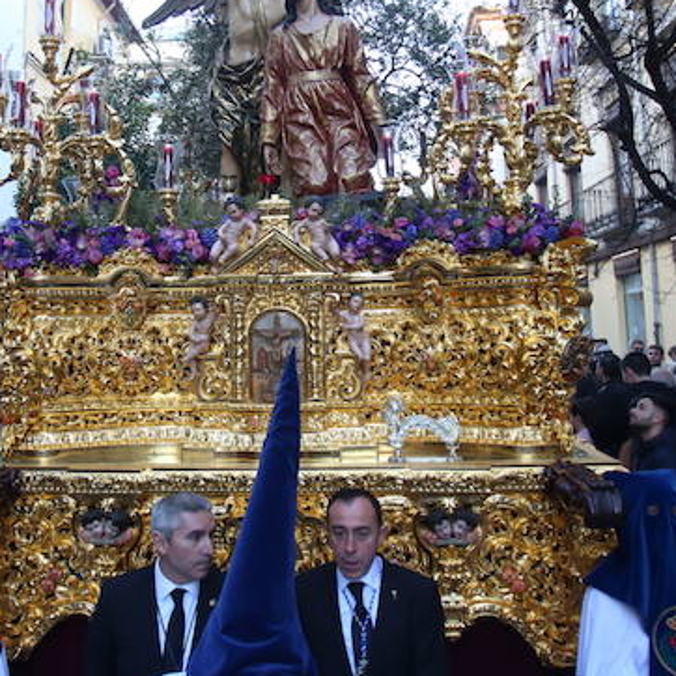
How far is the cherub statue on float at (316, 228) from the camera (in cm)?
474.2
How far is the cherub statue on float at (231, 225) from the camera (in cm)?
477.7
